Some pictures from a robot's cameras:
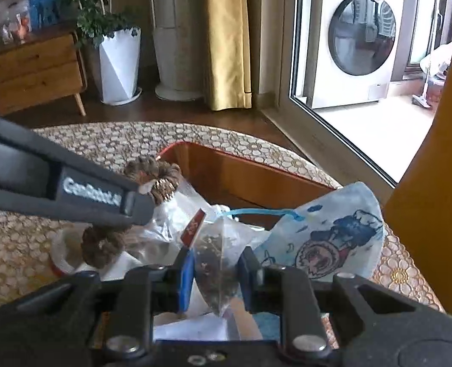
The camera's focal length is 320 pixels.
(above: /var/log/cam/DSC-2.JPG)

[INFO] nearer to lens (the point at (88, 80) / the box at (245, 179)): The box at (245, 179)
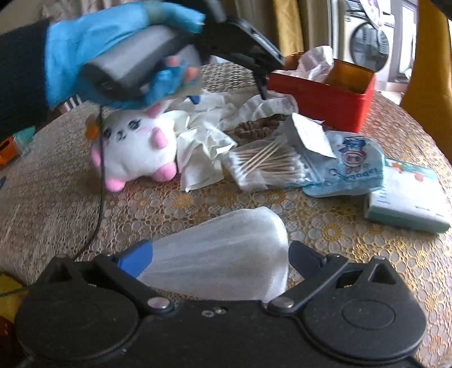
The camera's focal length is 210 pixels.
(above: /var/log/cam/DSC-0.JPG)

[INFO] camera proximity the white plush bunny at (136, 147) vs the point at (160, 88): The point at (160, 88)
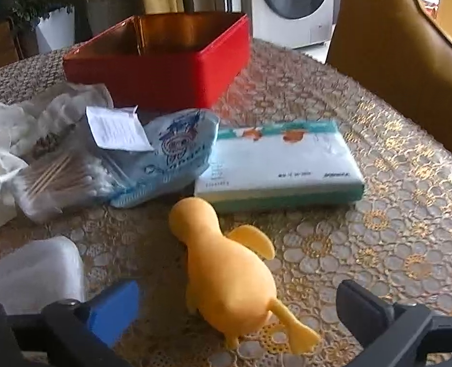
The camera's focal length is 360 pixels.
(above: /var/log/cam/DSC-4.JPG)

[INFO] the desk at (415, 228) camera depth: 0.227 metres
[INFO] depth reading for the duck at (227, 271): 0.171 metres
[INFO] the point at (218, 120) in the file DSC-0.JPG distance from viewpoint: 0.284 metres
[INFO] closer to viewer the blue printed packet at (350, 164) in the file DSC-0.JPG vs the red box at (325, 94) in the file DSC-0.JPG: The blue printed packet
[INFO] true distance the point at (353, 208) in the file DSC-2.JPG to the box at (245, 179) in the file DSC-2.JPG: 0.137 metres
